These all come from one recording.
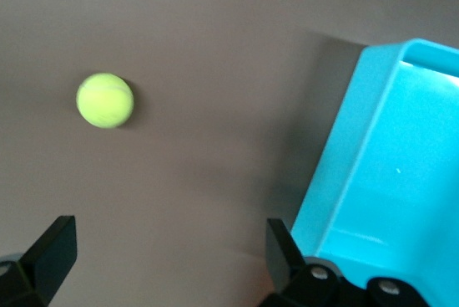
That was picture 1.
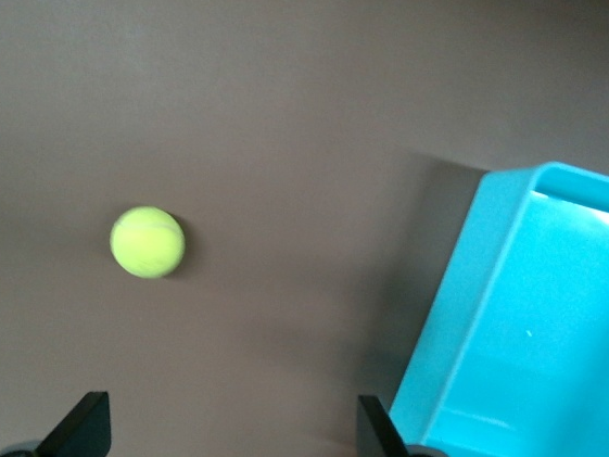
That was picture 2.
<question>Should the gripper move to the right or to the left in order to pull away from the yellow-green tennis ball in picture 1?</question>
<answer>right</answer>
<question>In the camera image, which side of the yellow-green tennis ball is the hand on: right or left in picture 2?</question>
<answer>right</answer>
